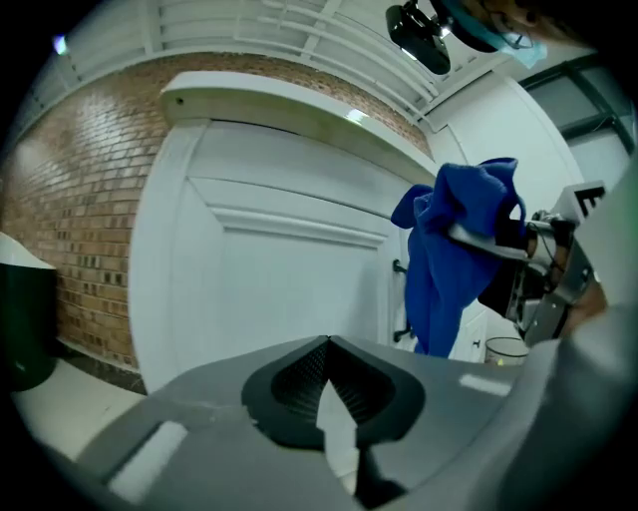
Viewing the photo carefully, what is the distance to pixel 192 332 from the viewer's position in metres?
0.104

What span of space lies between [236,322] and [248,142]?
0.657ft

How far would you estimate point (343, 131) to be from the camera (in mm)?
161

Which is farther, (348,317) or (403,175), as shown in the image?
(403,175)

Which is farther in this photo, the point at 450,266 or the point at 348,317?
the point at 348,317

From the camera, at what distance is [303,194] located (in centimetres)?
16.3

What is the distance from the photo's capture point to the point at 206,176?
0.119 metres

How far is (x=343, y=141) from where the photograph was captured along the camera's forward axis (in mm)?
177

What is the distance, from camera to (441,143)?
1.244 metres

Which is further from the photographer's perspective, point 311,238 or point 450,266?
point 311,238

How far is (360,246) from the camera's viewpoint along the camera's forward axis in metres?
0.195

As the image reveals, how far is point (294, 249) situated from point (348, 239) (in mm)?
69

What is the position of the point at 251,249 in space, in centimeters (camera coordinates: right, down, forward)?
(-7.3, -1.1, 14.0)

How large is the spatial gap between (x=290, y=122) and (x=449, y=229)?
0.214 m

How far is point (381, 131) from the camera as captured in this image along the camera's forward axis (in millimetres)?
170

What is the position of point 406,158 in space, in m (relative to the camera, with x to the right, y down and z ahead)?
(0.131, -0.165, 0.197)

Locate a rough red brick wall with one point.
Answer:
(80,199)

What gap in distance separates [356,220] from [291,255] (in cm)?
9.6
